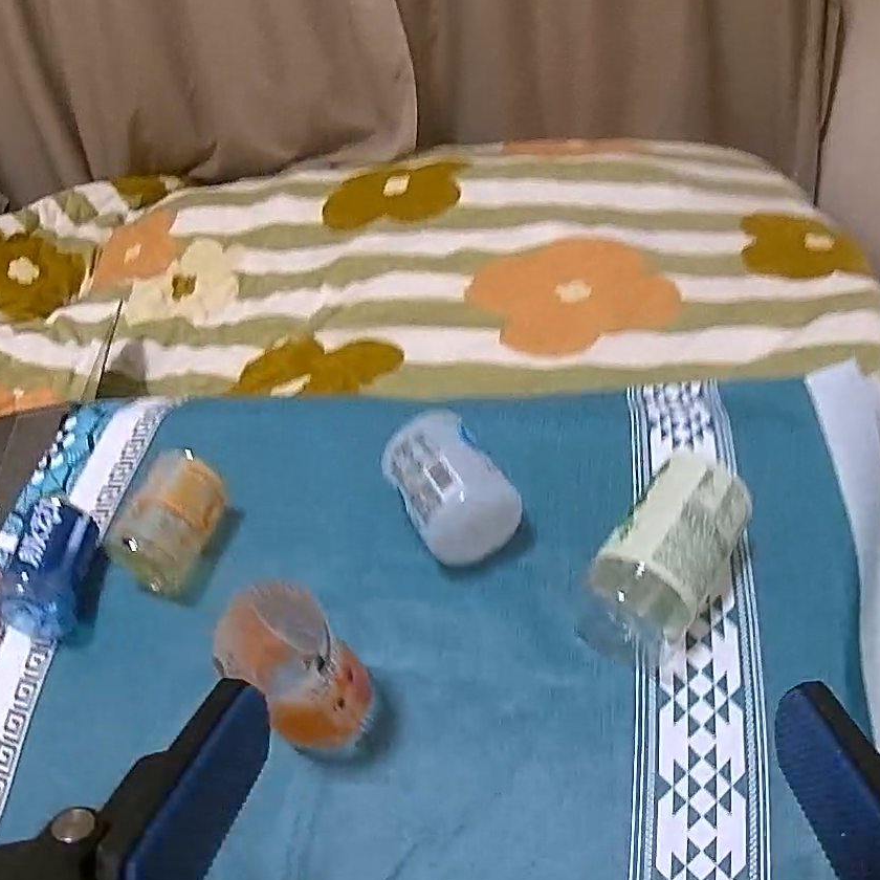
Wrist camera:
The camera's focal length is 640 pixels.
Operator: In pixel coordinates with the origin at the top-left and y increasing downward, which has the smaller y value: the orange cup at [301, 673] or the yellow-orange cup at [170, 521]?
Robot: the yellow-orange cup
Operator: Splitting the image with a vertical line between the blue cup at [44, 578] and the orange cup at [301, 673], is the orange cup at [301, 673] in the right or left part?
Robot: right
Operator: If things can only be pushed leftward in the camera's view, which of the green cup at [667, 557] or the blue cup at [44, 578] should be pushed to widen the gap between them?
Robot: the blue cup
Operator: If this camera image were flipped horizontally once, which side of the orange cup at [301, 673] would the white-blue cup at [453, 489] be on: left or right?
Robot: left
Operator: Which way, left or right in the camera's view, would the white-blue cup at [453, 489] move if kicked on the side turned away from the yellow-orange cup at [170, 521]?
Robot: left
